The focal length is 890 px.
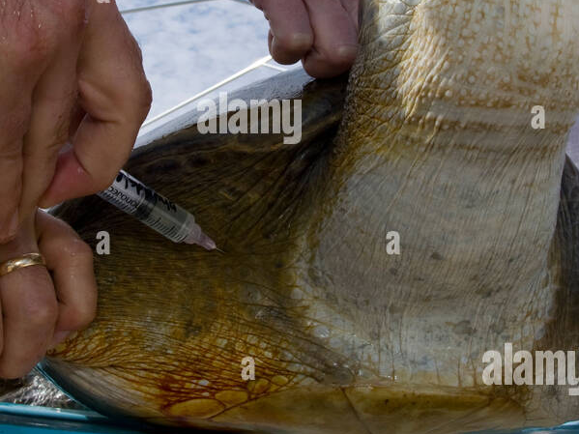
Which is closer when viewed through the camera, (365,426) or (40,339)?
(40,339)

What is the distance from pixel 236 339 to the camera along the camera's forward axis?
117 centimetres

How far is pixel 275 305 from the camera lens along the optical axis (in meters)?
1.18

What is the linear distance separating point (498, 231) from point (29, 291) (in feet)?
1.85

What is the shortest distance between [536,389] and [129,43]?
0.76m

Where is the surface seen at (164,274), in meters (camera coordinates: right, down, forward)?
(-0.17, 0.08, 1.19)

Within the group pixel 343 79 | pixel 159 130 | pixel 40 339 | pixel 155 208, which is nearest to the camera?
pixel 40 339

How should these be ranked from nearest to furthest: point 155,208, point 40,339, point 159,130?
point 40,339 < point 155,208 < point 159,130

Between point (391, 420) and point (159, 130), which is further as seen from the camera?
point (159, 130)

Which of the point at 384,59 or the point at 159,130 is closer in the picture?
the point at 384,59

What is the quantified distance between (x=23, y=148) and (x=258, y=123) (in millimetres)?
614

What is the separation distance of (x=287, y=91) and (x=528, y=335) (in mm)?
481

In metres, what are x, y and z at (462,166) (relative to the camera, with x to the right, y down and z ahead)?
(0.20, -0.06, 1.06)

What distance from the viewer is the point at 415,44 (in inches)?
39.9

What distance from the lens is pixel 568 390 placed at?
126cm

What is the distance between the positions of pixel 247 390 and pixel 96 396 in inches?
9.1

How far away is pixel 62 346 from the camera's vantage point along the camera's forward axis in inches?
44.5

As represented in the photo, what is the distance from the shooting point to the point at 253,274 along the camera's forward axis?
1.19 metres

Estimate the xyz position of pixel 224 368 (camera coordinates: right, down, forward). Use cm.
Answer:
(-8, 19, 116)

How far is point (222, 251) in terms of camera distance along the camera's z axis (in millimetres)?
1212

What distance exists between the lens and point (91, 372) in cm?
117

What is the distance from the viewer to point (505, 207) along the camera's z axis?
1.09m

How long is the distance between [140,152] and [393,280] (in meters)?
0.45
